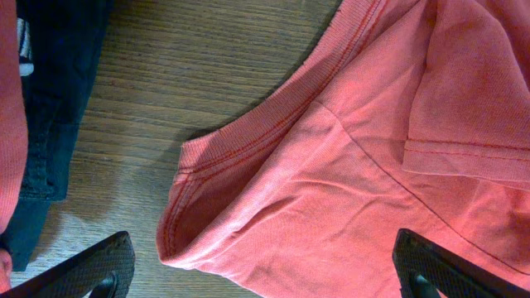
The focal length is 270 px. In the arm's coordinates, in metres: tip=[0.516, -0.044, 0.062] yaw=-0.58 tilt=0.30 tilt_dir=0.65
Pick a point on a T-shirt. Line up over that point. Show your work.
T-shirt: at (379, 149)
Going straight down, the gripper lands at: (253, 192)
Offset right in the picture: about 0.078 m
Offset up in the picture: about 0.023 m
Picture right, in the arm's axes = (cos(yaw), sin(yaw)) = (cos(-0.58), sin(-0.58)) = (0.836, -0.548)
Picture up, in the arm's axes = (-sin(yaw), cos(yaw)) = (0.548, 0.836)
Move = offset right * picture right + offset up * picture up = 0.078 * (0.836, -0.548) + 0.023 * (0.548, 0.836) = (0.078, -0.024) m
Target = tip + move = (0.516, -0.044) + (0.078, -0.024) = (0.594, -0.068) m
Distance to move = sqrt(0.078^2 + (-0.024)^2) = 0.082 m
Lined up already (within 0.02 m)? 0.082 >= 0.02, so no
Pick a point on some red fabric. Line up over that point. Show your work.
Red fabric: at (13, 129)
Going straight down, the gripper lands at: (253, 192)
Offset right in the picture: about -0.091 m
Offset up in the picture: about 0.039 m
Picture right, in the arm's axes = (cos(yaw), sin(yaw)) = (cos(-0.58), sin(-0.58)) = (0.836, -0.548)
Picture up, in the arm's axes = (-sin(yaw), cos(yaw)) = (0.548, 0.836)
Move = offset right * picture right + offset up * picture up = -0.091 * (0.836, -0.548) + 0.039 * (0.548, 0.836) = (-0.055, 0.082) m
Target = tip + move = (0.516, -0.044) + (-0.055, 0.082) = (0.461, 0.038) m
Distance to move = sqrt((-0.055)^2 + 0.082^2) = 0.099 m
Lined up already (within 0.02 m)? 0.099 >= 0.02, so no
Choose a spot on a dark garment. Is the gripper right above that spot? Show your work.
Dark garment: at (67, 21)
Going straight down, the gripper lands at: (253, 192)
Offset right in the picture: about -0.078 m
Offset up in the picture: about 0.083 m
Picture right, in the arm's axes = (cos(yaw), sin(yaw)) = (cos(-0.58), sin(-0.58)) = (0.836, -0.548)
Picture up, in the arm's axes = (-sin(yaw), cos(yaw)) = (0.548, 0.836)
Move = offset right * picture right + offset up * picture up = -0.078 * (0.836, -0.548) + 0.083 * (0.548, 0.836) = (-0.020, 0.112) m
Target = tip + move = (0.516, -0.044) + (-0.020, 0.112) = (0.496, 0.068) m
Distance to move = sqrt((-0.020)^2 + 0.112^2) = 0.114 m
Lined up (within 0.02 m)? 0.114 >= 0.02, so no
